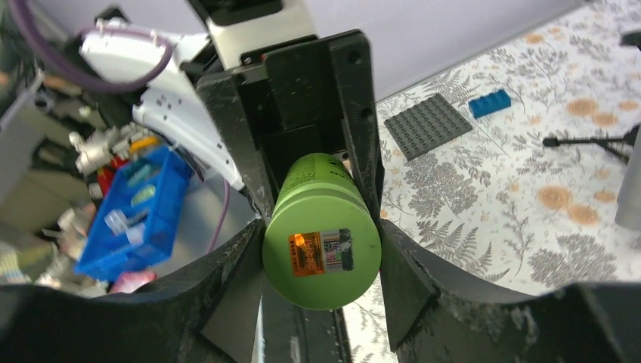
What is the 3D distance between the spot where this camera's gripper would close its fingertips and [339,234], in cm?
2.0

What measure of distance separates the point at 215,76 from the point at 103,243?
0.78 metres

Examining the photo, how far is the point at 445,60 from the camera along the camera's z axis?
30.68 inches

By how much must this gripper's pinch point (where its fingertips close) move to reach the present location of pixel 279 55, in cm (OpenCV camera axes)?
(-2.4, -9.2, 3.6)

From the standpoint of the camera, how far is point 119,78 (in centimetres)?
40.3

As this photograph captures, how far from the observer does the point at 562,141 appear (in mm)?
486

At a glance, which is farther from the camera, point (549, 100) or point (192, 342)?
point (549, 100)

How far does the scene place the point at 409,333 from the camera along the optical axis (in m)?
0.09

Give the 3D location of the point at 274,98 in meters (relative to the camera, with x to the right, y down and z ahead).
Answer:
(-0.031, -0.055, 0.207)

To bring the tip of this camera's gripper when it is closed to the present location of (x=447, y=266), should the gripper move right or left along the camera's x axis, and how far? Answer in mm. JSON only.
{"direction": "right", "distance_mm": 34}

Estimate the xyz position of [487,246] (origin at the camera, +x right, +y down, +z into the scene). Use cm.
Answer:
(22.8, 8.4, 45.0)

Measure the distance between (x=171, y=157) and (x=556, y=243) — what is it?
841 mm

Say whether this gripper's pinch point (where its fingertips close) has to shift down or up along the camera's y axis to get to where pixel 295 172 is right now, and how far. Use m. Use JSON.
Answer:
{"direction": "up", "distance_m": 0.026}

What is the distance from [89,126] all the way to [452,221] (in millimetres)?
1363

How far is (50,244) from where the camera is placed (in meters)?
1.88

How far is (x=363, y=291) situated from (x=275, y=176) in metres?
0.12

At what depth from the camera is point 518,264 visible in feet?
1.38

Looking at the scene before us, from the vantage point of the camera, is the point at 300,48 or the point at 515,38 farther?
the point at 515,38

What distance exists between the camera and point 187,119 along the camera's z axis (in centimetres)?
48.5

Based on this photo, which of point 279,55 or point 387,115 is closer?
point 279,55

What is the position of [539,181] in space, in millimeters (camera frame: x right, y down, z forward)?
(315, -5, 474)

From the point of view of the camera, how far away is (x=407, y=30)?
72.9cm

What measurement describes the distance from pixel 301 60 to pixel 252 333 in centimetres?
14.5

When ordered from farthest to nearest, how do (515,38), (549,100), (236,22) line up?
(515,38) > (549,100) > (236,22)

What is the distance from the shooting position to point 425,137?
618 millimetres

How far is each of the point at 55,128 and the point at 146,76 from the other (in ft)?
6.04

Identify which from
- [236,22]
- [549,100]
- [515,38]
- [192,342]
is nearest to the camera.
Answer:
[192,342]
